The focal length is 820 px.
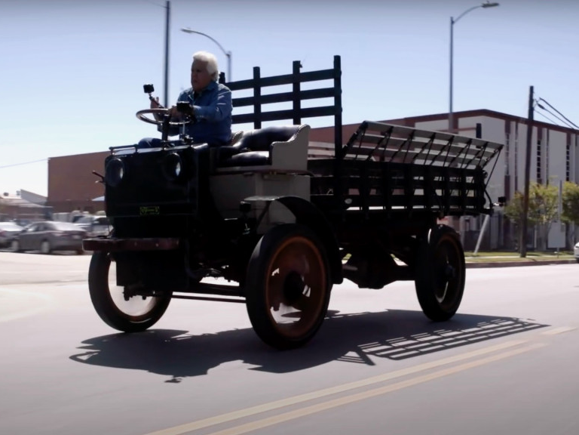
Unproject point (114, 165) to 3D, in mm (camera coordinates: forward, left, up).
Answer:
(7693, 1642, 493)

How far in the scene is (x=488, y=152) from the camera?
435 inches

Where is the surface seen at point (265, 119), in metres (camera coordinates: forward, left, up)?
(9.75, 0.28, 1.16)

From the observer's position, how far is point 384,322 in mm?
9927

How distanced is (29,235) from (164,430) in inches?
1116

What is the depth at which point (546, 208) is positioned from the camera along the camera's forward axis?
145 feet

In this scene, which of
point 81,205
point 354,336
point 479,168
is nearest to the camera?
point 354,336

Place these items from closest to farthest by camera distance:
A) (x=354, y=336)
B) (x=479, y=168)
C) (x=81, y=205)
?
(x=354, y=336)
(x=479, y=168)
(x=81, y=205)

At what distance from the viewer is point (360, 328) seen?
9291 millimetres

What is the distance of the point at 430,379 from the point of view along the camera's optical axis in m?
6.42

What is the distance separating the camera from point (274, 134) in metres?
8.41

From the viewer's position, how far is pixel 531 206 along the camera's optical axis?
43833mm

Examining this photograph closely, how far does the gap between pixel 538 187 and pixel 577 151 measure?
14.6 meters

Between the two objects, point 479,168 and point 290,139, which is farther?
point 479,168

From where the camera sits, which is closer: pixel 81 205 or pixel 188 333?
pixel 188 333

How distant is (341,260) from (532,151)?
46.3 meters

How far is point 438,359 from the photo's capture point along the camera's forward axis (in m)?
7.29

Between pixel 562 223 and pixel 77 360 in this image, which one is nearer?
pixel 77 360

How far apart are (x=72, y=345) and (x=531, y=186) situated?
39.7 metres

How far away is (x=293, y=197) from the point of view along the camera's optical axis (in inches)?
296

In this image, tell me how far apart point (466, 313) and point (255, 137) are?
4112 millimetres

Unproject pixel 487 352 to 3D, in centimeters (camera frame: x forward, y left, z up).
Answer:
(769, -185, -126)

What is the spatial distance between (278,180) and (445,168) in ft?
9.95
